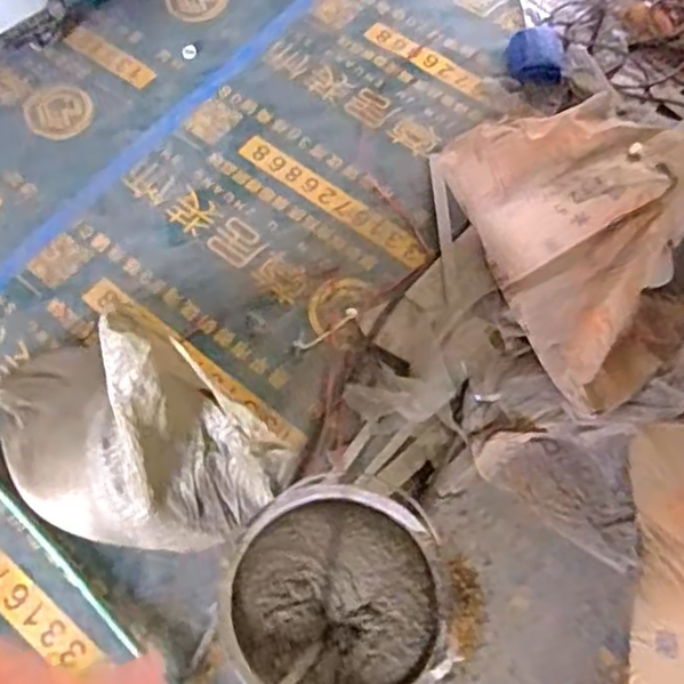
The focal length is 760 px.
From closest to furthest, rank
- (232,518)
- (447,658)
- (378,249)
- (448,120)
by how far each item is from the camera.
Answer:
(447,658), (232,518), (378,249), (448,120)

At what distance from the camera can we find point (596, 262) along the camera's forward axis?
1373 mm

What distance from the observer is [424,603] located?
112.3 centimetres

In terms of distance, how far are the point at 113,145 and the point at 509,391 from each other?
40.66 inches

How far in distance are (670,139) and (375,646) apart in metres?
1.006

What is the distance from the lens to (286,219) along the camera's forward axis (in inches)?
64.31

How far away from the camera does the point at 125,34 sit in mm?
1844

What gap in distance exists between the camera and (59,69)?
1.676m

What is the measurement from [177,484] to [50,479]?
0.722 feet

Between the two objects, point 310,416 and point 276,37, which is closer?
point 310,416

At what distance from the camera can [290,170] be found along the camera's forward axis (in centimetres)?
170.6

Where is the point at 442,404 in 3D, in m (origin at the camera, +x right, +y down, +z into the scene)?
(0.185, 0.110, 1.455)

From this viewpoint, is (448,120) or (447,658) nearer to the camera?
(447,658)

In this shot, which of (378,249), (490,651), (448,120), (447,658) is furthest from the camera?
(448,120)

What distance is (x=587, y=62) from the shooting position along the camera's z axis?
1857 millimetres

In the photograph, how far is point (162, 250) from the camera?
1.594 metres

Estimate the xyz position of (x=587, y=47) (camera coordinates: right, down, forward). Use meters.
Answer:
(0.616, -0.748, 1.876)

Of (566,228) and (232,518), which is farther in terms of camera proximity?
(566,228)

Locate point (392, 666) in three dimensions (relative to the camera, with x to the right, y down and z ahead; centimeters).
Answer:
(6.5, 43.5, 109.8)

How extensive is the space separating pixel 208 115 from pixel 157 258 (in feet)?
1.276

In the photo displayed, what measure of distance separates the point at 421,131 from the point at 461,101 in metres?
0.130

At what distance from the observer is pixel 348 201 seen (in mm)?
1676

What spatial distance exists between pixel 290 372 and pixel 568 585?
2.014 feet
